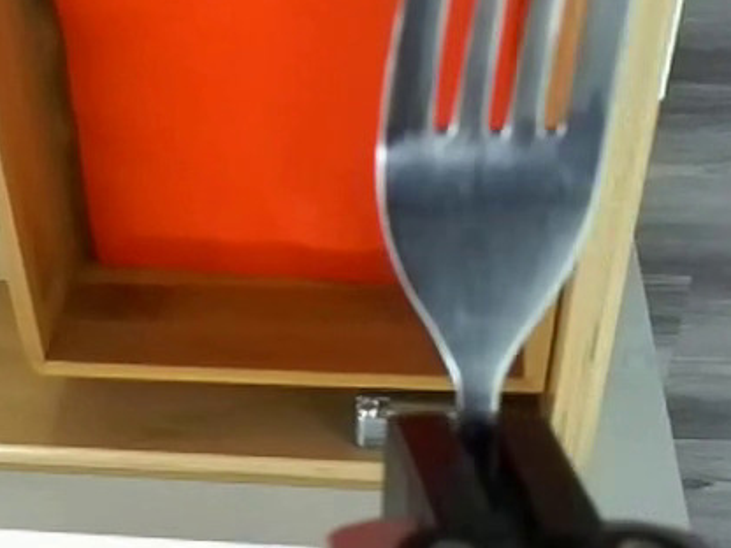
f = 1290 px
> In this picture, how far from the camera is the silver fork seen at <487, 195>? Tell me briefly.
Approximately 17.0 cm.
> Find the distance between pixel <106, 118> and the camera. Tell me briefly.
Approximately 38.3 cm.
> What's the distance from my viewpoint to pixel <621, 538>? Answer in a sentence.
It's about 13.3 cm away.
